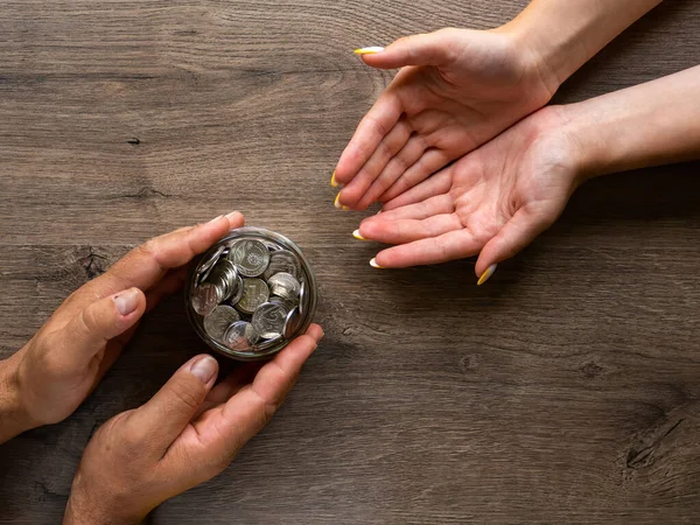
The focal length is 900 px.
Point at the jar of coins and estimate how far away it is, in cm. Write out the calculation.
Pixel: (251, 294)
Endpoints: (204, 341), (298, 246)
Span in the image = √((298 - 204)² + (341 - 246)²) = 134 px
True span ≈ 8.6 cm
Distance from the camera = focal length × true span / span in the image = 900 × 8.6 / 134 = 57.8 cm
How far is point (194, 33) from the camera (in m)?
0.620
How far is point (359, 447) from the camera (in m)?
0.635
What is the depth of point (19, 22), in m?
0.622
